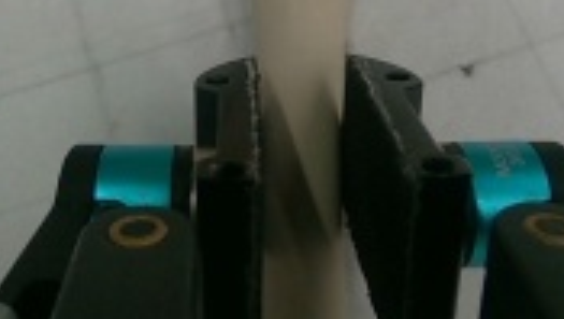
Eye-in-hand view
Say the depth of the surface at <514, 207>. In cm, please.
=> around 7.1 cm
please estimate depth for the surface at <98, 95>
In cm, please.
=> around 11.5 cm
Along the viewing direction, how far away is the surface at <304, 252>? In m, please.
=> around 0.092 m
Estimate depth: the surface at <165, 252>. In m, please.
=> around 0.061 m
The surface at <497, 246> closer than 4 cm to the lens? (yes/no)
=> no
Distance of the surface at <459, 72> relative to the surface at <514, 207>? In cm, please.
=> around 5.3 cm
